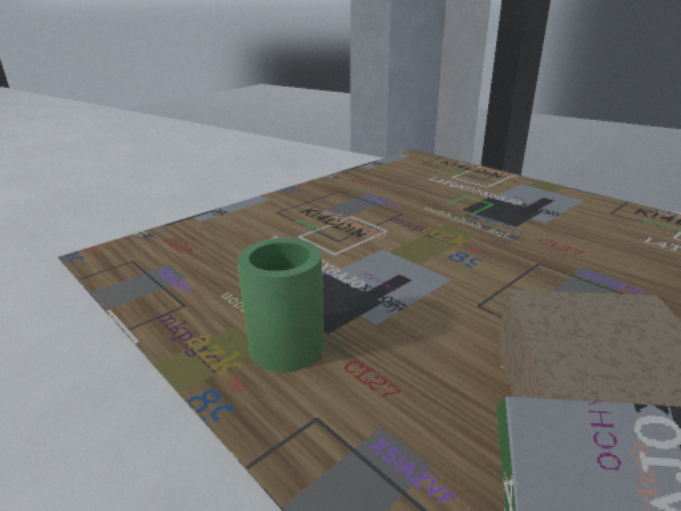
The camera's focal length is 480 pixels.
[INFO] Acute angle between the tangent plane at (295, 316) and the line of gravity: 0 deg
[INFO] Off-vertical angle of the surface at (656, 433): 57 deg
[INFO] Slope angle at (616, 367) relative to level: 0 deg
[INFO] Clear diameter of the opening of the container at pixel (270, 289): 2.3 centimetres
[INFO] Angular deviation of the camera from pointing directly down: 62 deg
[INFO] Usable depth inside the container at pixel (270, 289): 4.0 centimetres
